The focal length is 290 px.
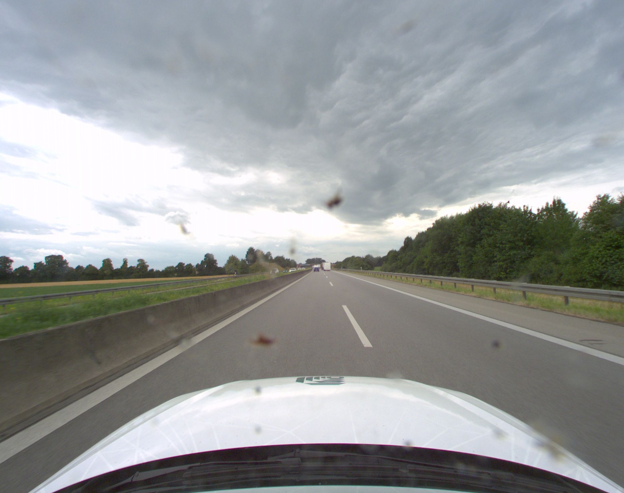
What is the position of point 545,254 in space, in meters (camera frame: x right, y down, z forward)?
(34.01, 1.17, 42.46)

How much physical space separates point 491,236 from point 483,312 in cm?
4912

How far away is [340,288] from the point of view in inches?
789

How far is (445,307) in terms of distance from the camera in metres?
10.1

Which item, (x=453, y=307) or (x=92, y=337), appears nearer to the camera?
(x=92, y=337)

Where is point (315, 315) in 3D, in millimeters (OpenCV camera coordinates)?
(85, 2105, 8844)

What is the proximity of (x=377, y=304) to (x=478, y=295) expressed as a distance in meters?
5.54

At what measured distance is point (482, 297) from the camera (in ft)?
42.4

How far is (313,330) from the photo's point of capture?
22.4ft

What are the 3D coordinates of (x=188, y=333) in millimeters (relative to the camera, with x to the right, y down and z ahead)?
(-2838, 1978, 6669)

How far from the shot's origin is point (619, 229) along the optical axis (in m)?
30.3

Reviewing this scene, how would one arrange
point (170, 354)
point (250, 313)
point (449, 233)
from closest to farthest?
1. point (170, 354)
2. point (250, 313)
3. point (449, 233)

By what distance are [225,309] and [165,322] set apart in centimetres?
344

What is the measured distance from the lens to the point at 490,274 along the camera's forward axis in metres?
50.2

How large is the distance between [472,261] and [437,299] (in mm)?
50339

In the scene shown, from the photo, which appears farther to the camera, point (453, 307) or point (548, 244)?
point (548, 244)

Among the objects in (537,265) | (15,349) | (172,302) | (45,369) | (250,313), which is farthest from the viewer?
(537,265)

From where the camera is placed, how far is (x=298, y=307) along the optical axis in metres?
10.9

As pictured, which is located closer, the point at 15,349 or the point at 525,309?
the point at 15,349

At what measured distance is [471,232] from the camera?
5592 centimetres

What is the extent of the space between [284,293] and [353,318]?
926cm

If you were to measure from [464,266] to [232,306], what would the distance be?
194 ft

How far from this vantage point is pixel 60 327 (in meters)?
3.76
